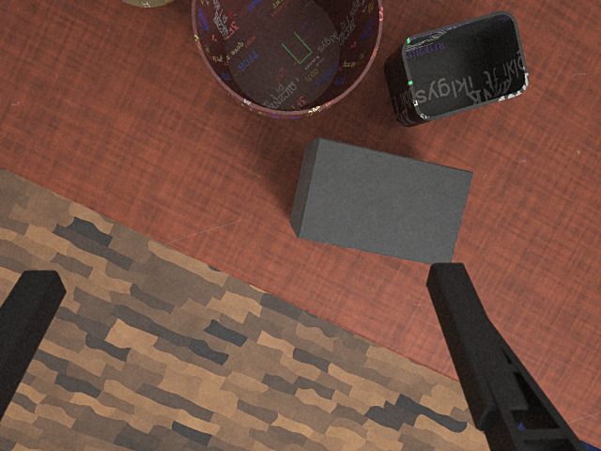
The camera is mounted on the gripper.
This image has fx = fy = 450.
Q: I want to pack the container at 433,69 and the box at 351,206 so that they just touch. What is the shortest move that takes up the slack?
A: 26 mm
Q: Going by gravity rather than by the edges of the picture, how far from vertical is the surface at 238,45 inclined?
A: 90°
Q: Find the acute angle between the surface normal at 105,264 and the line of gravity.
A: 0°
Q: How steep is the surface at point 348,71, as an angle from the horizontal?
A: 78°
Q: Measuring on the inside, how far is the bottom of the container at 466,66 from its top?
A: 37 mm
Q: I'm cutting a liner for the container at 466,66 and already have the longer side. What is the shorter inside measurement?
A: 45 mm
